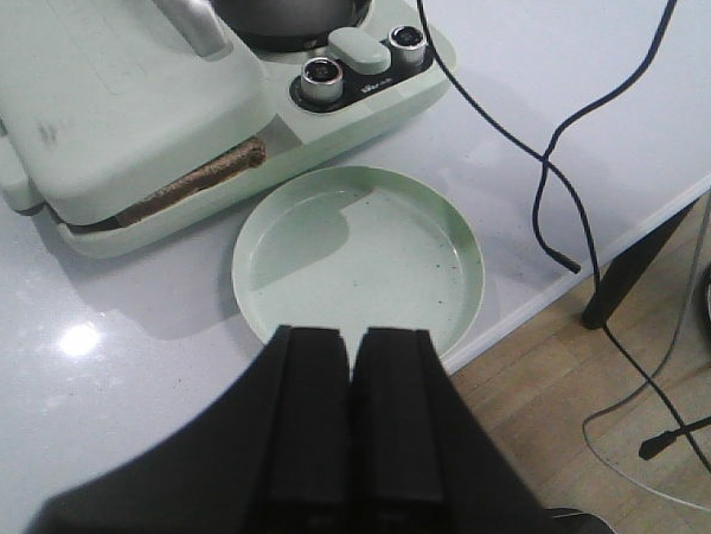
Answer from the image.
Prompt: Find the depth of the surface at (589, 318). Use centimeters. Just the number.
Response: 128.0

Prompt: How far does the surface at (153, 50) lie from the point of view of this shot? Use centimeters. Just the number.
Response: 39.3

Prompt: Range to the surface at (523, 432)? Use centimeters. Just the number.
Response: 117.7

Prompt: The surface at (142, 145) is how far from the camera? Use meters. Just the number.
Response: 0.359

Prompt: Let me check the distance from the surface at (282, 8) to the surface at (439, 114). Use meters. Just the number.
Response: 0.172

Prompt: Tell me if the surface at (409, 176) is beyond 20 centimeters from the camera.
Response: yes

